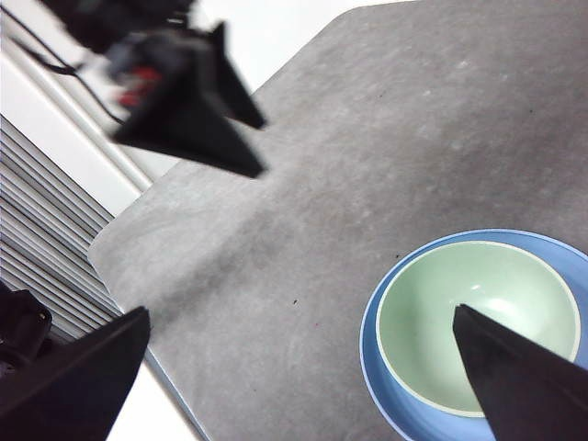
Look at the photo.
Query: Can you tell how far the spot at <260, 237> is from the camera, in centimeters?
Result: ~55.2 centimeters
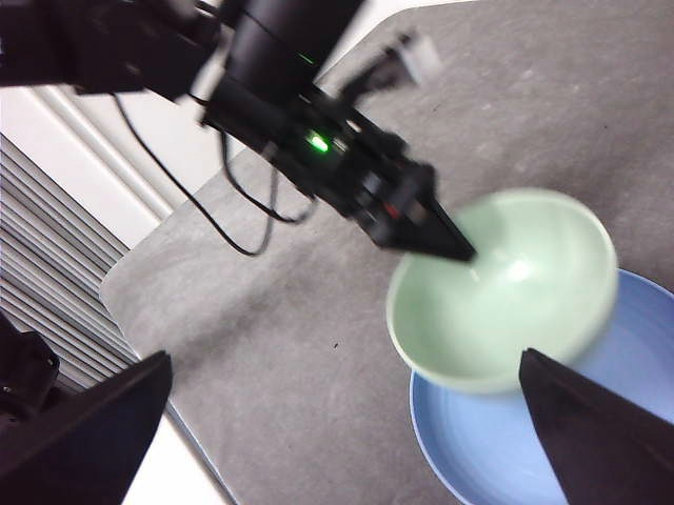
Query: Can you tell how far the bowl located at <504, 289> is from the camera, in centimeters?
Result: ~32.2 centimeters
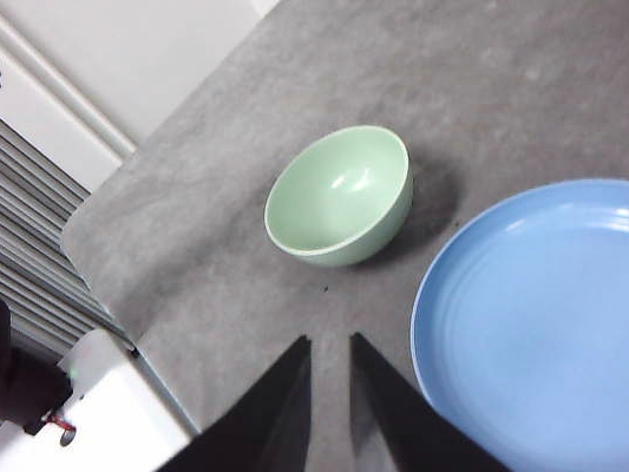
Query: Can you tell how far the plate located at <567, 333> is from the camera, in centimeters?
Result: ~32.6 centimeters
